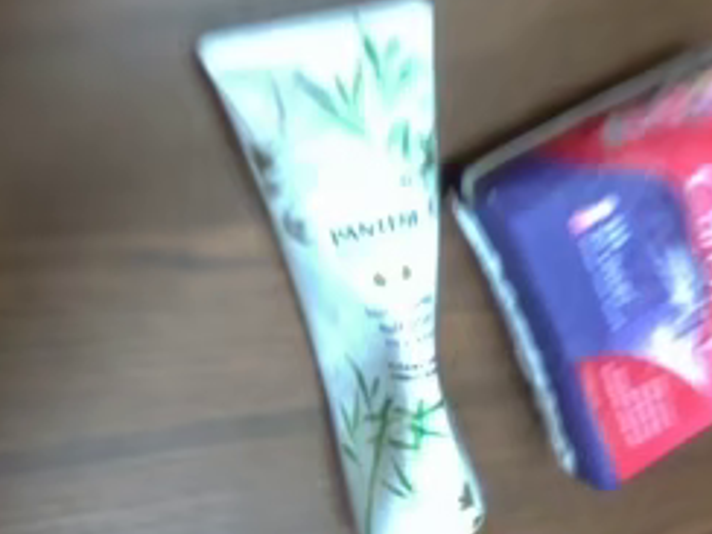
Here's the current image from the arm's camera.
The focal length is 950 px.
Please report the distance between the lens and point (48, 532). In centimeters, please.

35.2 centimeters

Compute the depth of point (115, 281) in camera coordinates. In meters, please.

0.335 meters

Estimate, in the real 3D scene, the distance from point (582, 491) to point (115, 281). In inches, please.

8.4 inches

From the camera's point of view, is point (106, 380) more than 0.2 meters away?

yes

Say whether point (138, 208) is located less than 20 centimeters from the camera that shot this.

no

